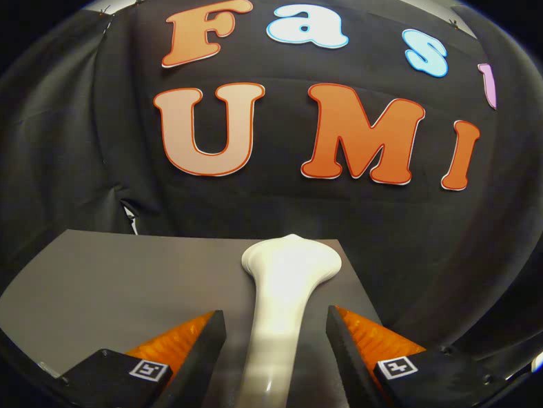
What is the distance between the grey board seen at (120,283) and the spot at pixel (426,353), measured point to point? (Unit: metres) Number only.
0.289
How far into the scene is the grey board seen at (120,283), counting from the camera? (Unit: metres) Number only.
0.207
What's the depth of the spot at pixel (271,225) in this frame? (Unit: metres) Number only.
0.756
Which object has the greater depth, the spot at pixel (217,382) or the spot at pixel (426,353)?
spot at pixel (217,382)
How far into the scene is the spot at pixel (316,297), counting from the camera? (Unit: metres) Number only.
0.211
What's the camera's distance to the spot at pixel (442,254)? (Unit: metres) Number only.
0.704
